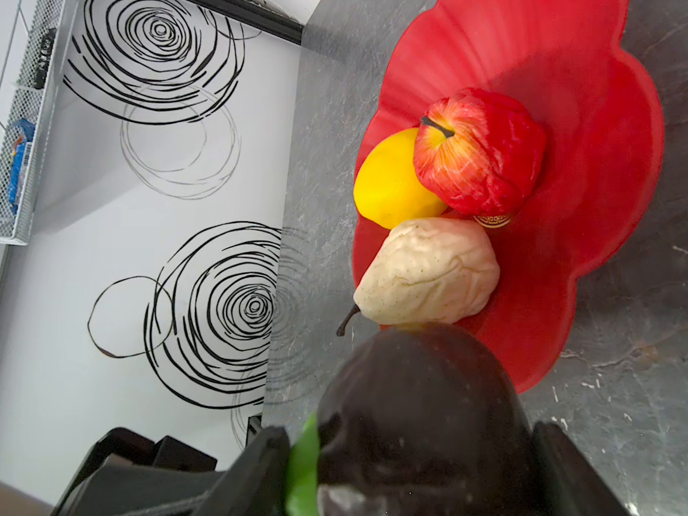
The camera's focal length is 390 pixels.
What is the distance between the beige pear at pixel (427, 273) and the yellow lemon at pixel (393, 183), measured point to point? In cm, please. 7.7 cm.
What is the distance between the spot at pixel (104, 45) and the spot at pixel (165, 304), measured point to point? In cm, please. 43.2 cm.
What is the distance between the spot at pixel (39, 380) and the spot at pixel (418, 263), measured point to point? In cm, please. 68.0 cm.
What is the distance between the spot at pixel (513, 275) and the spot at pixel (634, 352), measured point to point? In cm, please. 7.7 cm.
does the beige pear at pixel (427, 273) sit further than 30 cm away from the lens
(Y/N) N.
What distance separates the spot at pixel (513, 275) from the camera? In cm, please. 23.1 cm.
